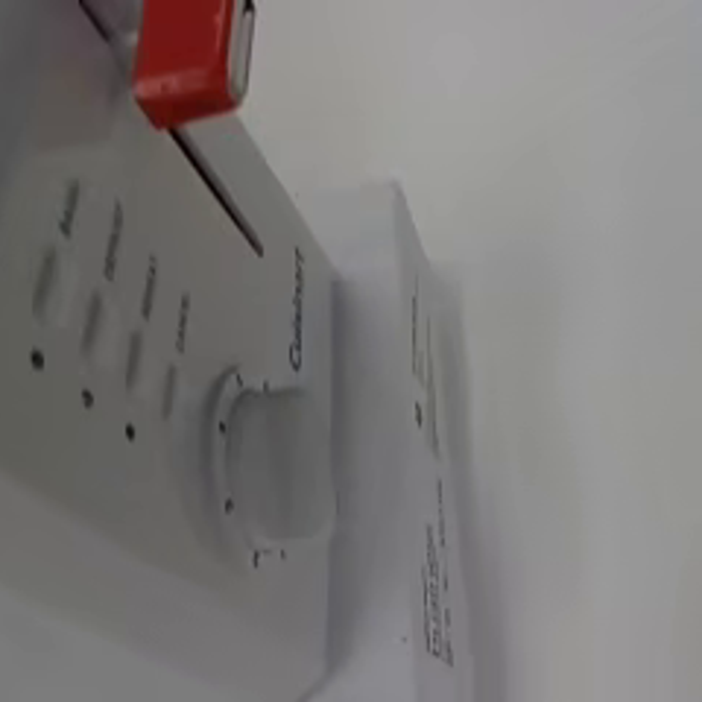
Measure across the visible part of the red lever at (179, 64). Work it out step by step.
Physical span ≈ 2.1 cm
Edges: (136, 64), (247, 64)
Span in pixels = 247 - 136 = 111 px
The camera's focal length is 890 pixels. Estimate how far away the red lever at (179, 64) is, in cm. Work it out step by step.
Distance from the camera = focal length * physical span / span in pixels = 890 * 2.1 / 111 = 16.8 cm
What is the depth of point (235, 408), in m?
0.206
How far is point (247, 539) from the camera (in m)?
0.200
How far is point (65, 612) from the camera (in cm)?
15.6
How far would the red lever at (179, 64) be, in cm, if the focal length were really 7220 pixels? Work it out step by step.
Distance from the camera = focal length * physical span / span in pixels = 7220 * 2.1 / 111 = 136.6 cm
